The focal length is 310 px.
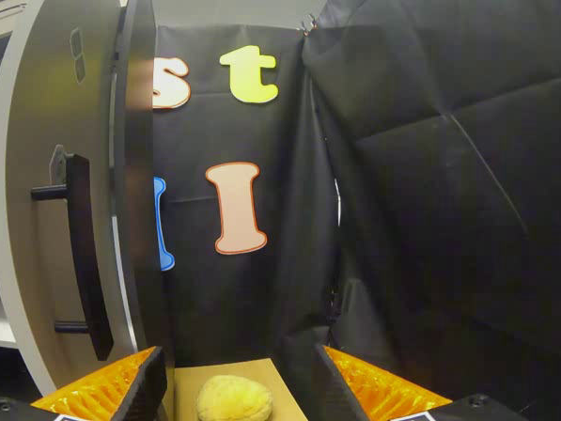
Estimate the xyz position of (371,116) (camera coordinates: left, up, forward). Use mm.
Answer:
(-210, 237, 635)

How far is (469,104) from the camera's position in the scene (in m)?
0.376

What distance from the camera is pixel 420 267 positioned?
566 mm

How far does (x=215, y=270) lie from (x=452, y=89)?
82.0cm

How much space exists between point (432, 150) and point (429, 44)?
219 millimetres

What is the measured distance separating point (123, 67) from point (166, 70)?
0.648m

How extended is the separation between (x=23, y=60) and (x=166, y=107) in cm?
83.7

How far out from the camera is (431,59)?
41.9cm

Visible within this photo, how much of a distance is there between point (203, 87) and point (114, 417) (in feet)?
3.305

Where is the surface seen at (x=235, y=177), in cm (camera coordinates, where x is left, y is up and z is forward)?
(13.7, 11.7, 92.3)

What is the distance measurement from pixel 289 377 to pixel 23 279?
41.19 inches

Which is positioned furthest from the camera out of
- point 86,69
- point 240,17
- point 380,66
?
point 240,17

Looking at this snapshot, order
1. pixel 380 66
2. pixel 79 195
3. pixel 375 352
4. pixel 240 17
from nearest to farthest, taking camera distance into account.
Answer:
pixel 79 195
pixel 380 66
pixel 375 352
pixel 240 17

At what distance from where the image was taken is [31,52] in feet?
0.351

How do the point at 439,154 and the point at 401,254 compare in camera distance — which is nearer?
the point at 439,154

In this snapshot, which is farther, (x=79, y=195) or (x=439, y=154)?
(x=439, y=154)

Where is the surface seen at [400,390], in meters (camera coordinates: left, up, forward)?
(-0.050, -0.076, 0.091)

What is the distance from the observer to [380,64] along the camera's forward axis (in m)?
0.562

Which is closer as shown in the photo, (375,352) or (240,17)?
(375,352)

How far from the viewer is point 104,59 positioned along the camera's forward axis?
0.283m

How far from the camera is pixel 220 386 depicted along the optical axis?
54.0cm

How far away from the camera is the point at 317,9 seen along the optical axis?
99.4 centimetres

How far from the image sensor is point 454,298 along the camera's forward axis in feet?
1.540
